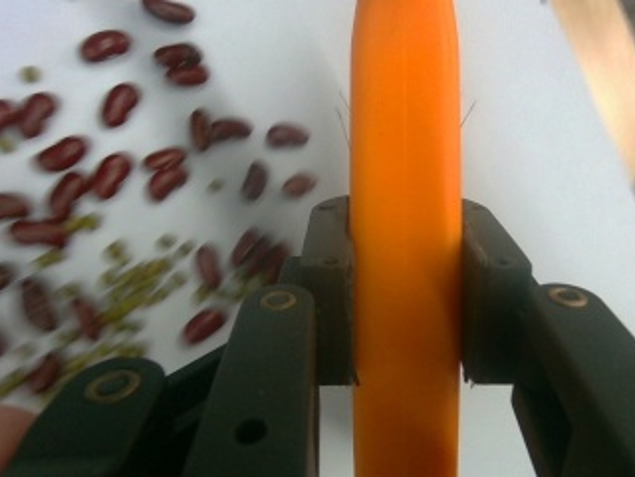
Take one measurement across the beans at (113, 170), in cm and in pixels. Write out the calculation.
Real size: about 1.5 cm
Endpoints: (98, 193), (123, 155)
Size in the image = sqrt((123 - 98)^2 + (193 - 155)^2) = 45 px
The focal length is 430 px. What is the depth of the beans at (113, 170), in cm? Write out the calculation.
Depth = focal length * real size / size in the image = 430 * 1.5 / 45 = 14.3 cm
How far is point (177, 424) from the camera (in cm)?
6.3
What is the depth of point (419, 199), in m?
0.08
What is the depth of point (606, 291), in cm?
24.5
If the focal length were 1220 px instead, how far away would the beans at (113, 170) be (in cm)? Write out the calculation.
Depth = focal length * real size / size in the image = 1220 * 1.5 / 45 = 40.7 cm
